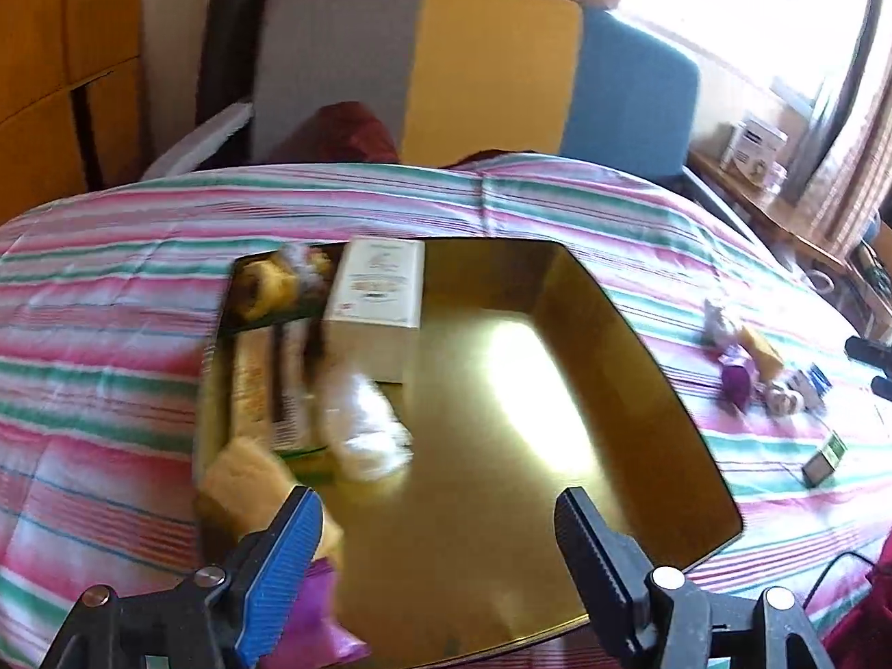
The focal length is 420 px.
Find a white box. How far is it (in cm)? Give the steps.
Location: (372, 313)
Edge pixels: (326, 305), (420, 313)
Apparent size = √((420 - 326)² + (313 - 305)²) = 94 px
Real size ≈ 5.6 cm
Depth = focal length × real size / apparent size = 420 × 5.6 / 94 = 25.0 cm
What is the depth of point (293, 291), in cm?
26.1
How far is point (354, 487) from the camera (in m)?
0.23
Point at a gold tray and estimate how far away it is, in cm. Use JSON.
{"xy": [532, 390], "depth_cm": 29.7}
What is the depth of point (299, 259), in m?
0.26
